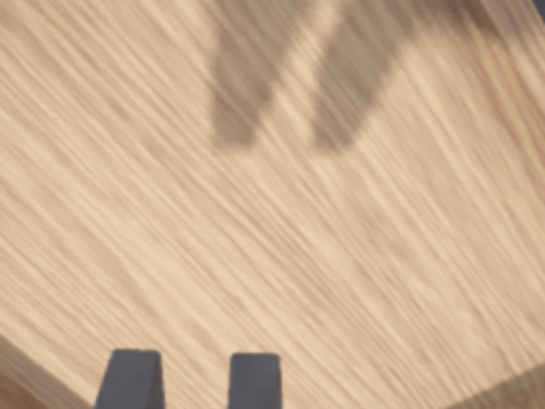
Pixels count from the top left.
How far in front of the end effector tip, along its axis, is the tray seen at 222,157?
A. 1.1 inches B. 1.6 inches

B

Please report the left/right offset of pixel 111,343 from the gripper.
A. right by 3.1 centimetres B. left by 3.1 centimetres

B

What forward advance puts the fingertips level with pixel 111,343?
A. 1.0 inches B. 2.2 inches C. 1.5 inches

C

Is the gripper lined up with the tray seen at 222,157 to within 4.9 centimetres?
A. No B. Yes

B

